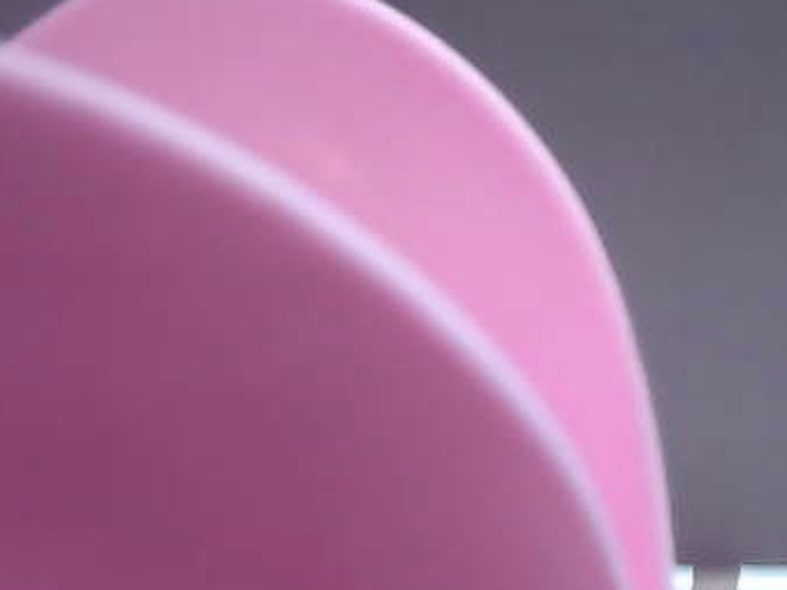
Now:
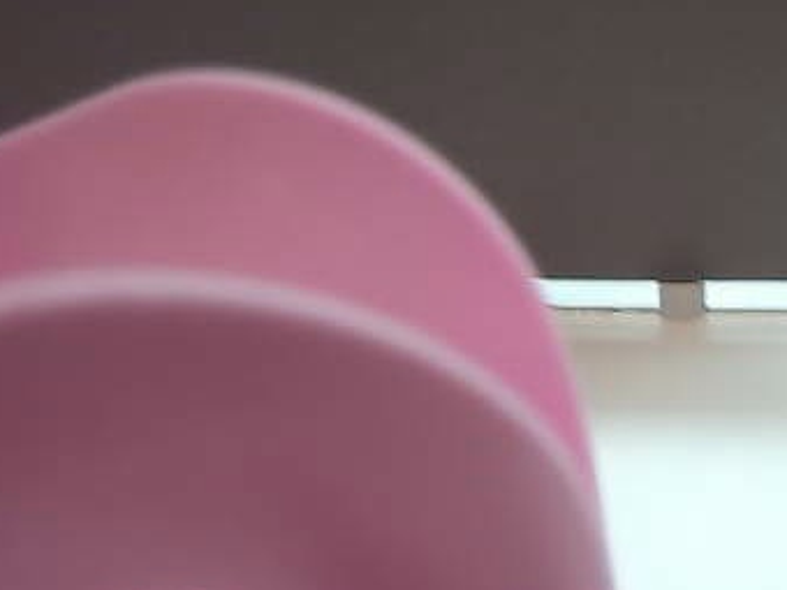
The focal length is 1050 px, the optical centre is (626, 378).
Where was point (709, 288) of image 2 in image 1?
[745, 574]
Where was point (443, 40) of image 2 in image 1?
hidden
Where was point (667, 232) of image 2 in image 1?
[699, 528]
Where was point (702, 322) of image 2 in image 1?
out of view
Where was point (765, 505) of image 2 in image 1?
out of view
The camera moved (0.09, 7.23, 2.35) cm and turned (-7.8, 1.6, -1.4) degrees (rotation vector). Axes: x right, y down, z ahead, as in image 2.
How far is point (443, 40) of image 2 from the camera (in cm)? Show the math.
Match in image 1: hidden, so can't triangulate
Depth ~ 45.3 cm
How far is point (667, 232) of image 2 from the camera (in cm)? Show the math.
Match in image 1: (699, 528)
Lens distortion: small
Without the rotation = (699, 528) rotated by (7.8, -1.6, 1.4) degrees = (667, 385)
Disparity in y = 385 - 232 = 153 px
Pixels from centre = 385 - 378 = 7 px
Depth = (focal length * move down - pixels from centre * move ahead) / disparity = (1050 * 7.23 - 7 * 2.35) / 153 = (7591.5 - 16.45) / 153 = 7575.05 / 153 = 49.5 cm
